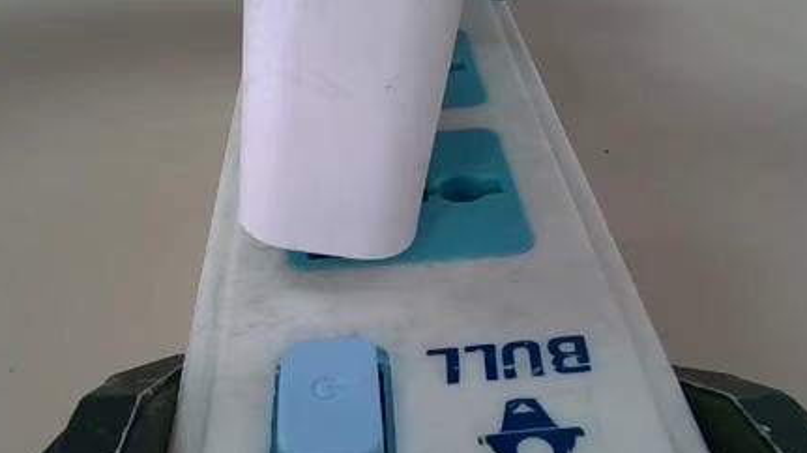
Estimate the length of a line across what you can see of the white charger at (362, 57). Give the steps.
Actual size ≈ 2.4 cm
Edges: (241, 52), (451, 62)
Apparent size = √((451 - 241)² + (62 - 52)²) = 210 px
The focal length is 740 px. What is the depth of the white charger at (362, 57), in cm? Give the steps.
Depth = focal length · actual size / apparent size = 740 · 2.4 / 210 = 8.5 cm
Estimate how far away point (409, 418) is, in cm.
7.8
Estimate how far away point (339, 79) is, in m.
0.081
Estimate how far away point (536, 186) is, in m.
0.106
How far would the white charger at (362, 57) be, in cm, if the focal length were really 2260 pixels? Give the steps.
Depth = focal length · actual size / apparent size = 2260 · 2.4 / 210 = 25.8 cm
